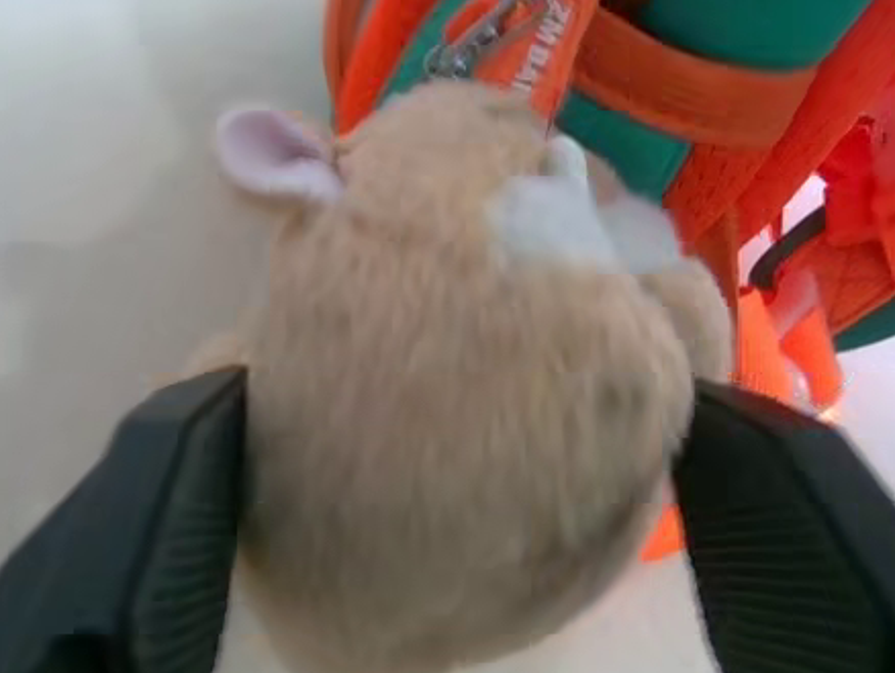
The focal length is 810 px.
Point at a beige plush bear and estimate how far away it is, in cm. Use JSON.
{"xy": [462, 442], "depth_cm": 8.1}
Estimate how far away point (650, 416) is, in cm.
8.5
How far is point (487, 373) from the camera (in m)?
0.083
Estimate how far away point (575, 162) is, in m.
0.106
